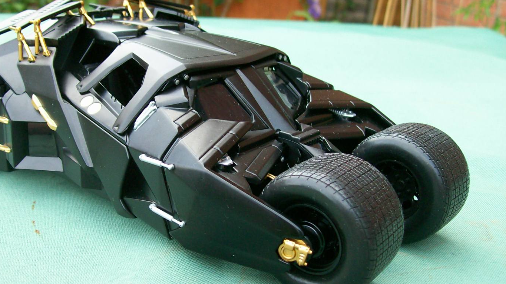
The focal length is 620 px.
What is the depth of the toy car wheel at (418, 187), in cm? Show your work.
Edge pixels: (390, 126), (446, 225)
True span ≈ 5.2 cm
Span in pixels = sqrt((446 - 390)^2 + (225 - 126)^2) = 114 px
Depth = focal length * true span / span in pixels = 620 * 5.2 / 114 = 28.3 cm
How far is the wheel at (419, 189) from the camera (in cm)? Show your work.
Edge pixels: (389, 126), (445, 225)
True span ≈ 5.2 cm
Span in pixels = sqrt((445 - 389)^2 + (225 - 126)^2) = 114 px
Depth = focal length * true span / span in pixels = 620 * 5.2 / 114 = 28.3 cm
